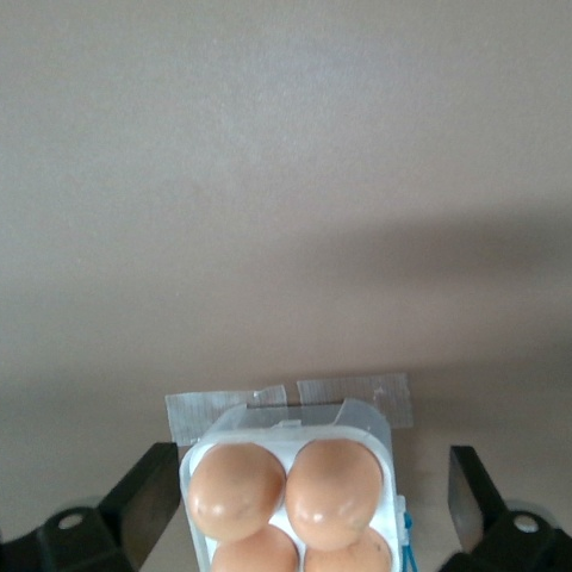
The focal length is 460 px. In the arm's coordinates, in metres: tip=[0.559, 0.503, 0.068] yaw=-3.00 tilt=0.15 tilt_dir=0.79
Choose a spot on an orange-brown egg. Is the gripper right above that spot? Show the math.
Orange-brown egg: at (267, 551)
Spot straight below the gripper: (342, 374)
Error right in the image ≈ -0.026 m
Error up in the image ≈ -0.056 m
Image right, in the arm's axes = (cos(yaw), sin(yaw)) = (cos(-3.00), sin(-3.00)) = (-0.990, -0.141)
Image up, in the arm's axes = (-sin(yaw), cos(yaw)) = (0.141, -0.990)
Move = error right × image right + error up × image up = -0.026 × (-0.990, -0.141) + (-0.056) × (0.141, -0.990) = (0.018, 0.059) m
Target = tip + move = (0.559, 0.503) + (0.018, 0.059) = (0.577, 0.562) m
Distance to move = √(0.018² + 0.059²) = 0.062 m
Lined up (within 0.02 m)? 0.062 ≥ 0.02, so no
